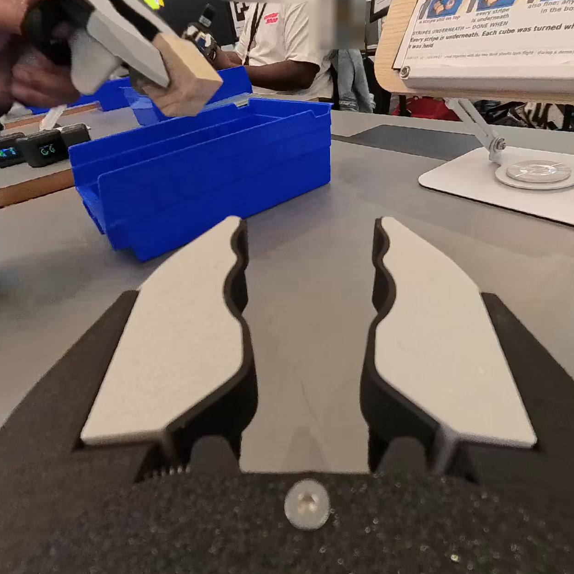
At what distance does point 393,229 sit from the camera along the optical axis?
0.372ft

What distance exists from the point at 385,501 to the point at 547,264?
29.9cm

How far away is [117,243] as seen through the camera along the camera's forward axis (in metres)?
0.375

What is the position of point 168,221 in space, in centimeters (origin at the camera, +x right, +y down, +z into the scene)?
(-12.2, -7.1, 39.3)

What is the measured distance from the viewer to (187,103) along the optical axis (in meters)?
0.269

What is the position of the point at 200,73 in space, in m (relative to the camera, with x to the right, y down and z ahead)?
(-0.061, -0.153, 0.255)

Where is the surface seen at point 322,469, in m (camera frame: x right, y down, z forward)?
(0.019, 0.088, 0.192)

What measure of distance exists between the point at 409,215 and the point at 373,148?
0.262m

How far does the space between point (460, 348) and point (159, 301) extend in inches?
2.70

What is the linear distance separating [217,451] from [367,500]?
0.024 meters

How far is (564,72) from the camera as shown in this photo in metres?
0.235

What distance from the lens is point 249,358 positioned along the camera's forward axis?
0.253 feet

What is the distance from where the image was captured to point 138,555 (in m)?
0.050

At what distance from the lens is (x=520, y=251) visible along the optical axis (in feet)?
0.971

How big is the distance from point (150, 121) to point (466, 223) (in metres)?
0.891

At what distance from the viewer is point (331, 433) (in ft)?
0.677

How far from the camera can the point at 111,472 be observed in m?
0.061
